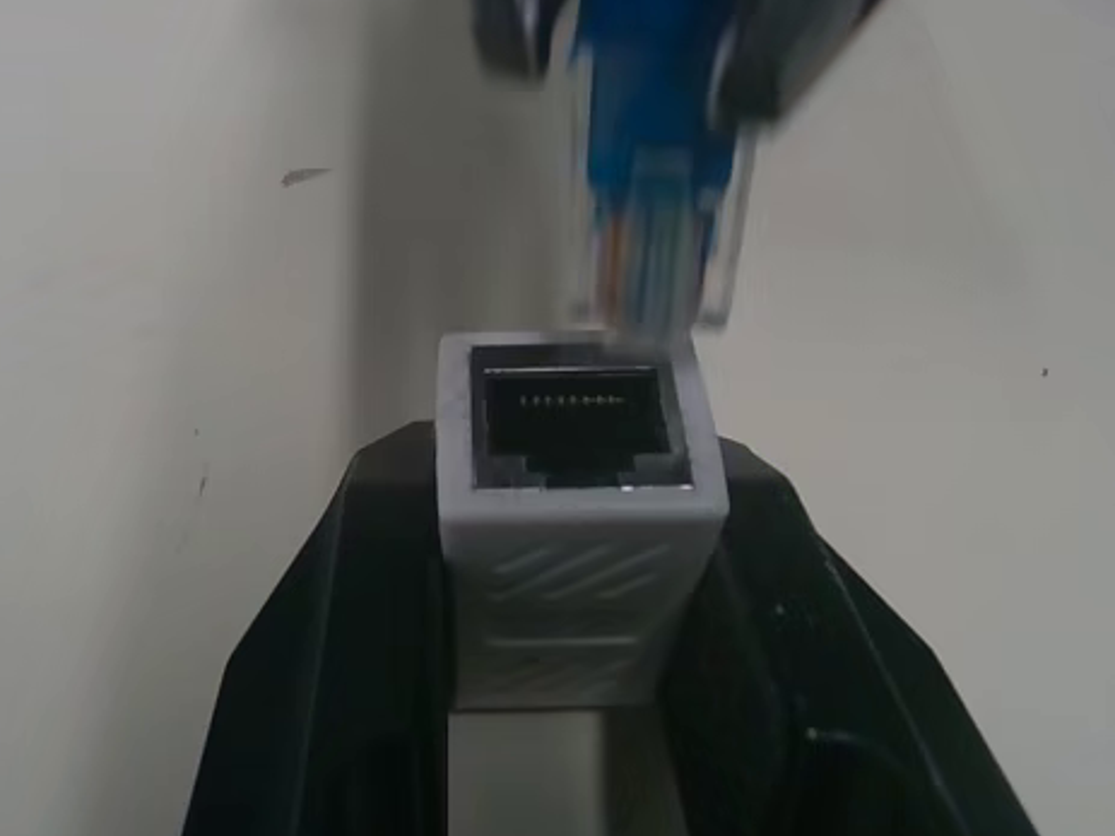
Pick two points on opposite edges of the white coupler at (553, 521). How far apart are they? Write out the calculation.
Real size ≈ 2.0 cm
Edge pixels: (439, 521), (723, 521)
Size in pixels = 723 - 439 = 284 px
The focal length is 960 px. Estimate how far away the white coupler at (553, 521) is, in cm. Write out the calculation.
Distance = focal length · real size / size in pixels = 960 · 2.0 / 284 = 6.8 cm
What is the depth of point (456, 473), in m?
0.07
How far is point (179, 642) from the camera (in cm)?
9.7
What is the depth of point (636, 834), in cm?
8.4
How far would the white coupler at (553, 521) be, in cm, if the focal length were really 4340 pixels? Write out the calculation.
Distance = focal length · real size / size in pixels = 4340 · 2.0 / 284 = 30.6 cm
